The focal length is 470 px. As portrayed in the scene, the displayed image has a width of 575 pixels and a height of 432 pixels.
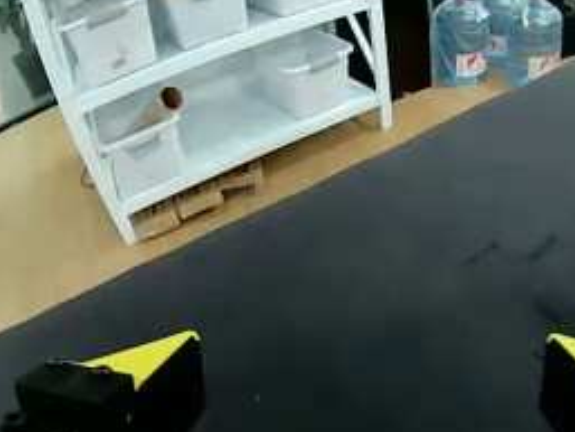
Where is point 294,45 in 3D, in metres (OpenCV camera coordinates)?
(0.014, -0.654, 1.743)

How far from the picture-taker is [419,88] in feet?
6.646

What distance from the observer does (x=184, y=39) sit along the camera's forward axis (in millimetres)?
1366

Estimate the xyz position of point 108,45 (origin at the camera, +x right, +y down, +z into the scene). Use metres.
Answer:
(-0.543, -0.478, 1.254)

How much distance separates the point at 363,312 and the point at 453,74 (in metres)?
1.903

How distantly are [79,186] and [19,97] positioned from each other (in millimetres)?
1313

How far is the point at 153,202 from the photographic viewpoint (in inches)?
62.68

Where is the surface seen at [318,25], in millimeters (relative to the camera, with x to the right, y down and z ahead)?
(109, -754, 1768)

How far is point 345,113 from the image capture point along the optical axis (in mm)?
1763

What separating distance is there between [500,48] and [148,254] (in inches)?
67.27

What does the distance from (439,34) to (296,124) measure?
0.823 m

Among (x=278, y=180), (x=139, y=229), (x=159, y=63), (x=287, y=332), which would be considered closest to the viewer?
(x=287, y=332)

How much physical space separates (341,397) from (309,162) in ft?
5.023

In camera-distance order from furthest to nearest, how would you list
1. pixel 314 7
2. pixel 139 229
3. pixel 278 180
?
pixel 278 180 → pixel 139 229 → pixel 314 7

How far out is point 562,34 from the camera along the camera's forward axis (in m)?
1.756

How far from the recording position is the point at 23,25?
253.3cm

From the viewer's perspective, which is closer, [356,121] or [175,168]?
[175,168]

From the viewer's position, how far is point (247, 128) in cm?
172.1

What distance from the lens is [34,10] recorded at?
1.107 meters

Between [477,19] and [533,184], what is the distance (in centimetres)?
169.1

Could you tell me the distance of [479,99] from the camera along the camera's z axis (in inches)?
74.96

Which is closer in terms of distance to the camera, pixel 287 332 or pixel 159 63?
pixel 287 332

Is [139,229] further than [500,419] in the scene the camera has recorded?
Yes
